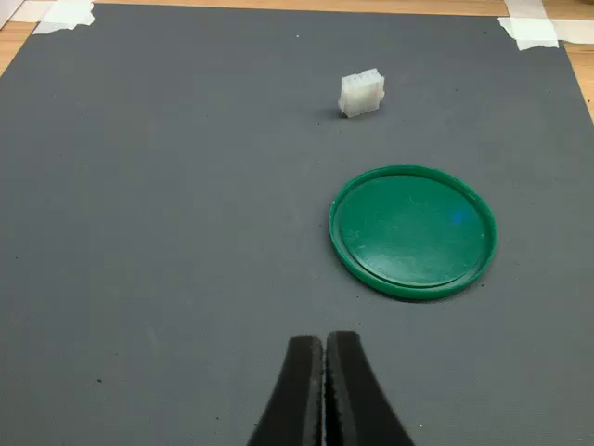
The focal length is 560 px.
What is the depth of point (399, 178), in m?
0.319
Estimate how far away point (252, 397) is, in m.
0.241
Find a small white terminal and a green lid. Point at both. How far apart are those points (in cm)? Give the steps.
Small white terminal: pixel (361, 94), depth ≈ 34.9 cm
Green lid: pixel (412, 230), depth ≈ 29.3 cm
Offset across the image ≈ 8.6 cm
Depth offset = 34.9 - 29.3 = 5.6 cm
Distance = √(offset across the image² + depth offset²) = √(8.6² + 5.6²) = 10.3 cm
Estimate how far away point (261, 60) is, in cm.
40.1
